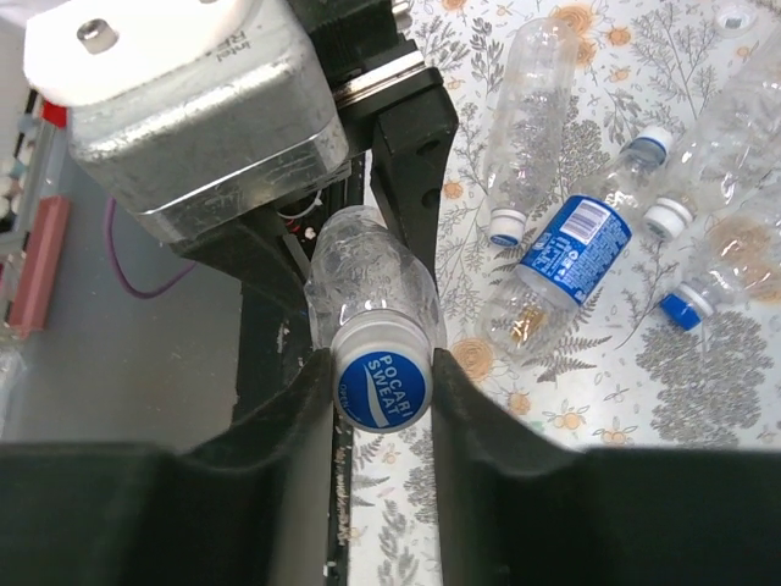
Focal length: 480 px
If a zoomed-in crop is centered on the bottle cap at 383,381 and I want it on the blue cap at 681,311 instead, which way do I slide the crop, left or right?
right

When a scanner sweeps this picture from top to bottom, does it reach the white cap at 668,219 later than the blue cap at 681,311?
no

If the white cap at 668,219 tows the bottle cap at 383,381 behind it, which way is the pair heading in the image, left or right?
right

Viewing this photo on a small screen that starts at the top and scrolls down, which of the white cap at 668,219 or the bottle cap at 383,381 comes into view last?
the bottle cap

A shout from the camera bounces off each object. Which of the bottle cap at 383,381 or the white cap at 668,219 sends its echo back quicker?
the bottle cap

